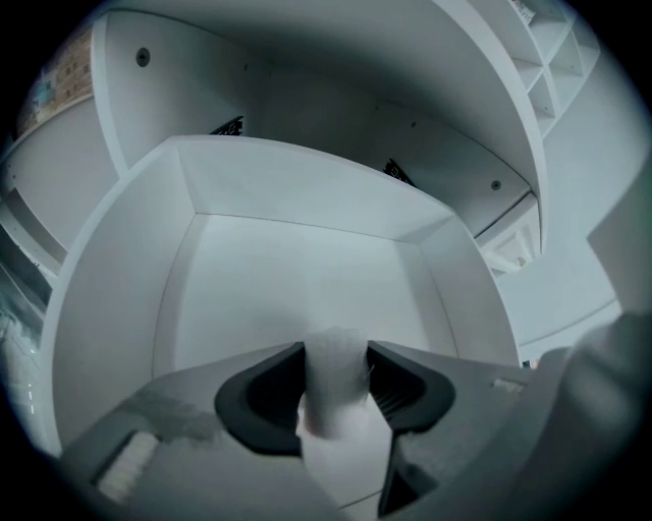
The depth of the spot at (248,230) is 5.2 in.
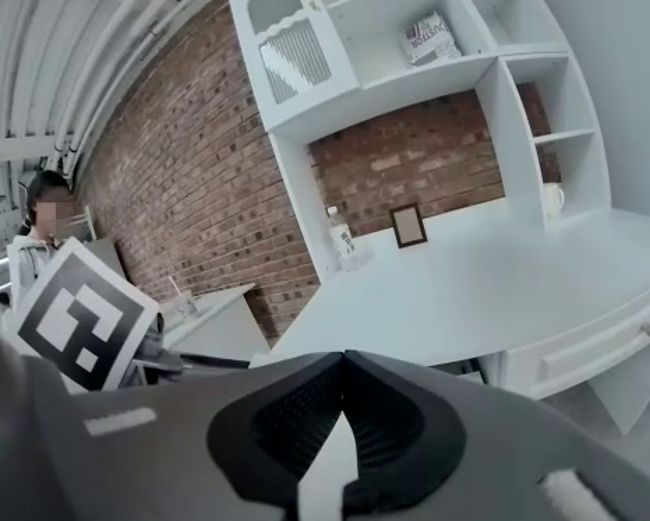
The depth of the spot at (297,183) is 25.8 in.
